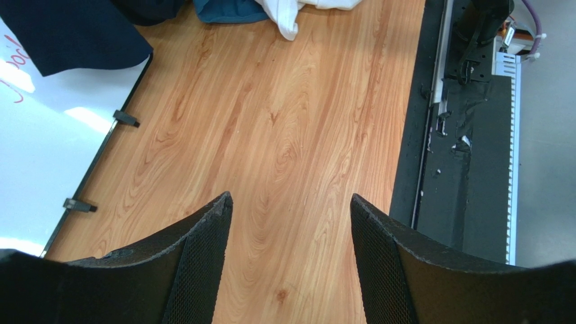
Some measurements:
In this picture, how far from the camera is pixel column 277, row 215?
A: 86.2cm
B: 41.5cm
B
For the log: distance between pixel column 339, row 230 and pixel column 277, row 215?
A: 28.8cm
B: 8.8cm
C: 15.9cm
B
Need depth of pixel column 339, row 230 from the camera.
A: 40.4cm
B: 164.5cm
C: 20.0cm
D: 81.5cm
A
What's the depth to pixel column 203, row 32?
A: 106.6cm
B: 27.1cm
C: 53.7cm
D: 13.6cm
C
